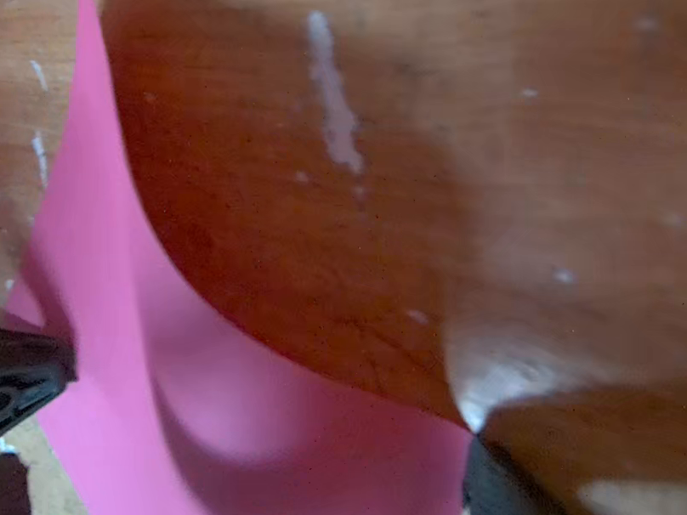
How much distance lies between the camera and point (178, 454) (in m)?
0.149

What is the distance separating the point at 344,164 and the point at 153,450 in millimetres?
96

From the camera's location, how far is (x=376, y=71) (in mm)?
97

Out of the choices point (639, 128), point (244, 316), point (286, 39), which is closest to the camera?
point (639, 128)

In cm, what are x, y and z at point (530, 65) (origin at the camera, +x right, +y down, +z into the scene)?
(2.7, -2.6, 8.6)

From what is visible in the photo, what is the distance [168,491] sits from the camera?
15.5cm

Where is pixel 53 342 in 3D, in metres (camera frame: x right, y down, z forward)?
(-0.088, 0.024, 0.166)

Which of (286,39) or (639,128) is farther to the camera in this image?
(286,39)

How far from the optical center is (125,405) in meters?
0.159

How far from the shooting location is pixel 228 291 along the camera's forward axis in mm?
130

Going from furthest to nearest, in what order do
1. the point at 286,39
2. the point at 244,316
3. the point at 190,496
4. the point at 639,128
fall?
the point at 190,496 → the point at 244,316 → the point at 286,39 → the point at 639,128

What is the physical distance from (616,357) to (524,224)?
0.069 feet

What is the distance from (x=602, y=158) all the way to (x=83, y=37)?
0.384 ft

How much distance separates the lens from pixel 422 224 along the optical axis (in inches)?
4.00

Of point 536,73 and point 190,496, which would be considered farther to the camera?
point 190,496

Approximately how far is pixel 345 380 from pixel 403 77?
57mm

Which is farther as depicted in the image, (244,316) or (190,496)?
(190,496)

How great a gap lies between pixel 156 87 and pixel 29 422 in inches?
5.38

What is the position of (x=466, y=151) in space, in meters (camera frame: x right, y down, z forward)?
(0.019, -0.016, 0.094)

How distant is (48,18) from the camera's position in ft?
0.454

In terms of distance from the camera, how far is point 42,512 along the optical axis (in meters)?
0.209

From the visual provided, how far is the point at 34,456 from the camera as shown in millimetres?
202

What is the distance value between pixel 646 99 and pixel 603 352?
0.034 meters
